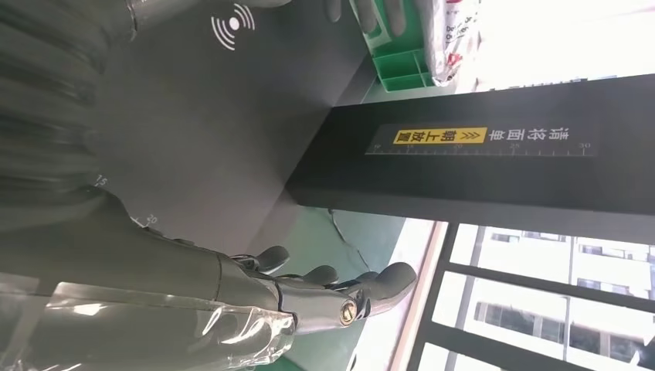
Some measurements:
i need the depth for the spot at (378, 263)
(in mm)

Approx. 656 millimetres.

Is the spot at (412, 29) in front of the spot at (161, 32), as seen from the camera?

Nope.

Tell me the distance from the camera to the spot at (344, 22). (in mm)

Approx. 466 millimetres.

